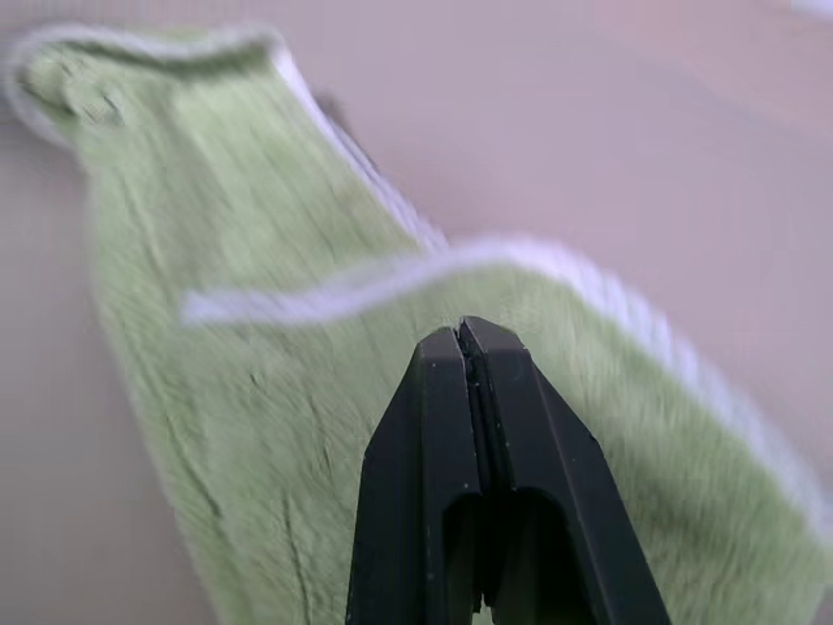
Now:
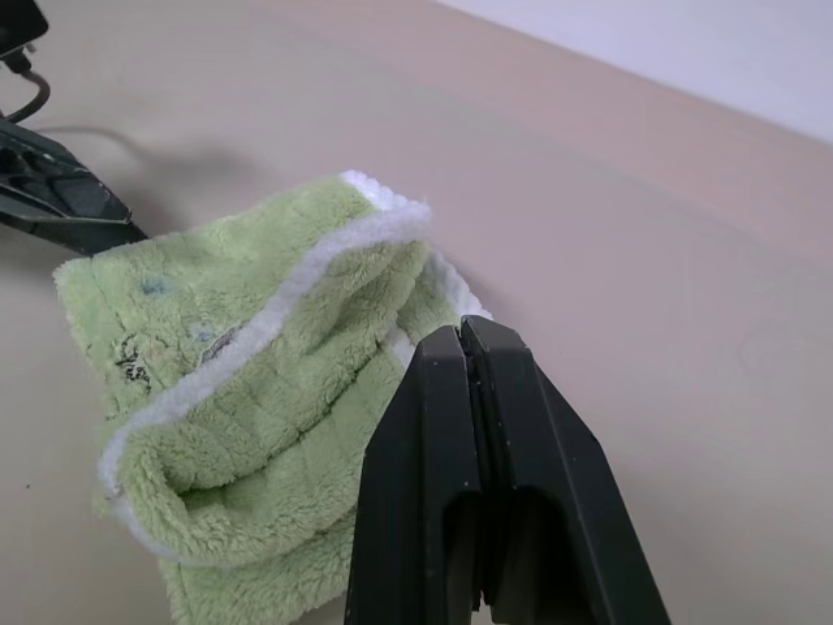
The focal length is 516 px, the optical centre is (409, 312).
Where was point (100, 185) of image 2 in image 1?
moved
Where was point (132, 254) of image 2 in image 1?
moved
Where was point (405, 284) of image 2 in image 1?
moved
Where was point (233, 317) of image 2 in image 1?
moved
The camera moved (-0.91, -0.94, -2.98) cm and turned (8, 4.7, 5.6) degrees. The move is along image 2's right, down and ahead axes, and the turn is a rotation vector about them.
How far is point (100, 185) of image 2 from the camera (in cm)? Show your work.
In image 1: it moved, so can't triangulate
Depth by eye ~ 20.6 cm
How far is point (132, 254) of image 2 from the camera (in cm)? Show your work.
In image 1: it moved, so can't triangulate
Depth by eye ~ 19.9 cm
